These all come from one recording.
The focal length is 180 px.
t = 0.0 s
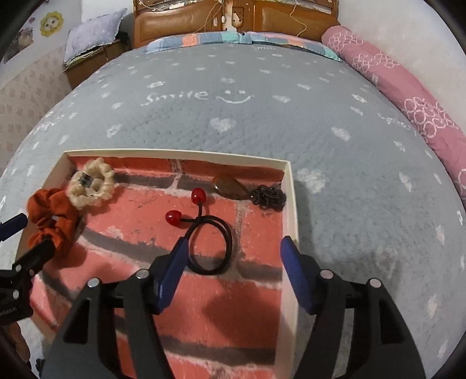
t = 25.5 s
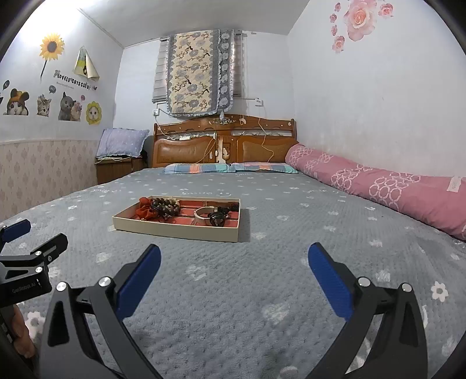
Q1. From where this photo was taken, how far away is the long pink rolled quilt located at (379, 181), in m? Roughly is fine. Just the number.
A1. 0.62

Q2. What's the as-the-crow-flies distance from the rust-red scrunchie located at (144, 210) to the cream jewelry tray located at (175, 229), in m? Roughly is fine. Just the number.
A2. 0.16

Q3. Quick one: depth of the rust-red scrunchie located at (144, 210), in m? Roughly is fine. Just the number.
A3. 0.47

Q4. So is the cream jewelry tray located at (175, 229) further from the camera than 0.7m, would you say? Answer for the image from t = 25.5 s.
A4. no

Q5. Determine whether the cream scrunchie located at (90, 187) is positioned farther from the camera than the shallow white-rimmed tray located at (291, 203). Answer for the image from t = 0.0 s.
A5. yes

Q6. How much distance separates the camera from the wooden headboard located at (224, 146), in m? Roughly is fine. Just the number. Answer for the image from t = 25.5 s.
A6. 2.03

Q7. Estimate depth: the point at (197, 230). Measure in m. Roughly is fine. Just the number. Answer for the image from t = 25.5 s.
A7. 0.38

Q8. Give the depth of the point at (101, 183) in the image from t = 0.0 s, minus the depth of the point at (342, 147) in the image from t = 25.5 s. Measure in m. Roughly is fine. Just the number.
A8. -1.01

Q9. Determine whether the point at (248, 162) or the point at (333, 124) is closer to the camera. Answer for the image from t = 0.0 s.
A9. point at (248, 162)

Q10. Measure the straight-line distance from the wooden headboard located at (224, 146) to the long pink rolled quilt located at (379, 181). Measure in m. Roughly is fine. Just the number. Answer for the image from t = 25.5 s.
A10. 1.68

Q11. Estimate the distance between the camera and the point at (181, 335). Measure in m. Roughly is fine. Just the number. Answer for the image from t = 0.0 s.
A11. 0.11

